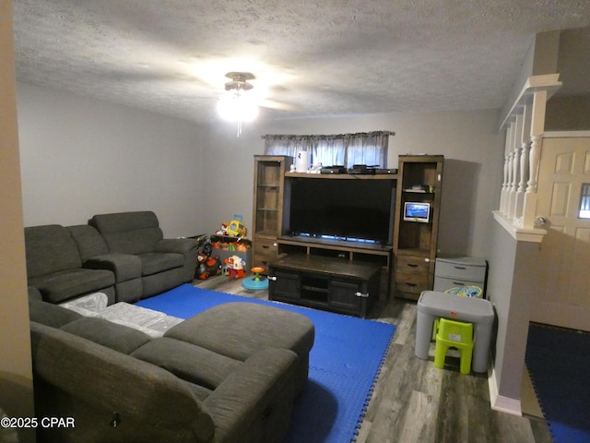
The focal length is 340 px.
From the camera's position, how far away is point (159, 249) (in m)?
4.62

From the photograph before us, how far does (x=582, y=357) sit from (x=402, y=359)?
5.25ft

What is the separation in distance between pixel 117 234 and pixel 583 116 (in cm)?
541

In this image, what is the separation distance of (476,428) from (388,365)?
77cm

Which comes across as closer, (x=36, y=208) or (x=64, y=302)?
(x=64, y=302)

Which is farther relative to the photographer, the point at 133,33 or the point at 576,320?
the point at 576,320

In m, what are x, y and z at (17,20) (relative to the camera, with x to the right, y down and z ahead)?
(-1.71, -1.23, 2.10)

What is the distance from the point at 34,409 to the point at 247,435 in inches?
31.8

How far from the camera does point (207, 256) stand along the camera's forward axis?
16.9 feet

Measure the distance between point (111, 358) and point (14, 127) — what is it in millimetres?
787

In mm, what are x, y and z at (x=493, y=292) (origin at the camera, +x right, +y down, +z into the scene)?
(1806, 641, 3105)

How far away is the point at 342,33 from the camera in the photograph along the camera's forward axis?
212 cm

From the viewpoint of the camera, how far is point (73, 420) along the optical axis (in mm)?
1307

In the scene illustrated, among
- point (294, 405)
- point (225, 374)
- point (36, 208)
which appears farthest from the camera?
point (36, 208)

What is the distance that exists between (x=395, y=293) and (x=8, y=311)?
3.84 m

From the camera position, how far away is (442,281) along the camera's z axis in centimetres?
396

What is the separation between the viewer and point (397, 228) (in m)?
4.17

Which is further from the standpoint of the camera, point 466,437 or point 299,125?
point 299,125

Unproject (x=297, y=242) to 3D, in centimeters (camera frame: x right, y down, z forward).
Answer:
(3, 28, 457)

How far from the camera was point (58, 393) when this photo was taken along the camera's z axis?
1292 millimetres

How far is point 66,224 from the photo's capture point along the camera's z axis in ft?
13.3

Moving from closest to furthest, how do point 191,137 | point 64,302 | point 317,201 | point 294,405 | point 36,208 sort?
point 294,405, point 64,302, point 36,208, point 317,201, point 191,137

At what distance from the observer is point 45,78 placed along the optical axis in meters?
3.39
